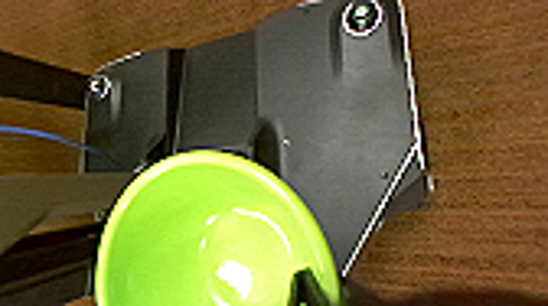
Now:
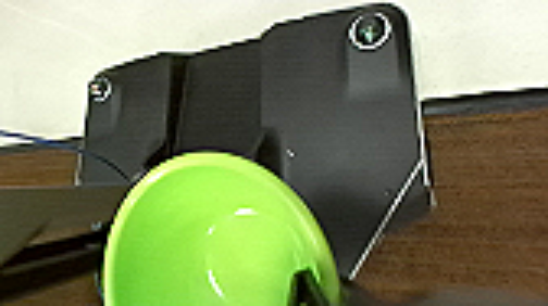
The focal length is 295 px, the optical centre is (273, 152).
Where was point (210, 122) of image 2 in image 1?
[208, 114]
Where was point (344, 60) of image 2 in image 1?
[337, 48]
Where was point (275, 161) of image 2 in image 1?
[272, 150]
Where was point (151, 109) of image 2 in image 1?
[150, 103]
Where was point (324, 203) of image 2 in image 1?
[321, 190]
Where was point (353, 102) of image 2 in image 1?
[348, 89]
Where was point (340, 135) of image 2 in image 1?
[335, 122]
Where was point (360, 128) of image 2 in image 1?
[354, 115]
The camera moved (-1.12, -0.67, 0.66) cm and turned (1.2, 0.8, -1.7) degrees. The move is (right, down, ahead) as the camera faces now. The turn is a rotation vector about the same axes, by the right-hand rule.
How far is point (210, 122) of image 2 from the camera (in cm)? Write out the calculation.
Same point in image 1: (208, 114)
Lens distortion: small
With the camera's turn undone = (208, 114) rotated by (-1.2, -0.8, 1.7) degrees = (205, 118)
Shift in x = 205 - 210 = -5 px, too small to triangulate
Depth by eye ~ 54.7 cm
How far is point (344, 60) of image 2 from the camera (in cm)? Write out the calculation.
Same point in image 1: (337, 48)
Lens distortion: small
With the camera's turn undone = (337, 48) rotated by (-1.2, -0.8, 1.7) degrees = (335, 57)
Shift in x = 335 - 344 = -9 px, too small to triangulate
Depth by eye ~ 43.4 cm
